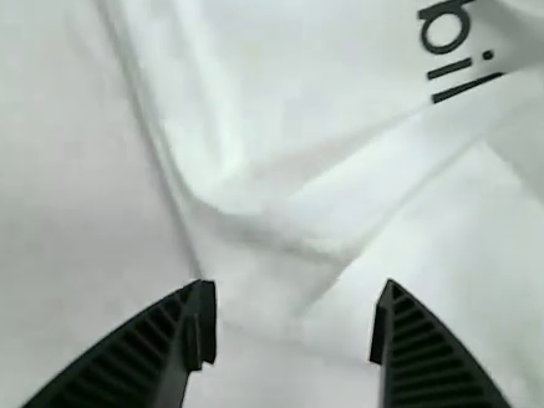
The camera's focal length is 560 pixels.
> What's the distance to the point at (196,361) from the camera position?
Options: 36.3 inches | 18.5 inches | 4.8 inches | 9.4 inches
4.8 inches
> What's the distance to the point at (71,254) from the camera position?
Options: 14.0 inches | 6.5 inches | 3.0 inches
6.5 inches
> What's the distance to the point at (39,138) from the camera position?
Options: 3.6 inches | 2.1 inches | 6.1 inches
6.1 inches
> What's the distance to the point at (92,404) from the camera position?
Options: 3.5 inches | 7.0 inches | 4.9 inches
3.5 inches
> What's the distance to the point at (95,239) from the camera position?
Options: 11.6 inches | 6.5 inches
6.5 inches
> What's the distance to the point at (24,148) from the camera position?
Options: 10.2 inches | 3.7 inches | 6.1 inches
6.1 inches
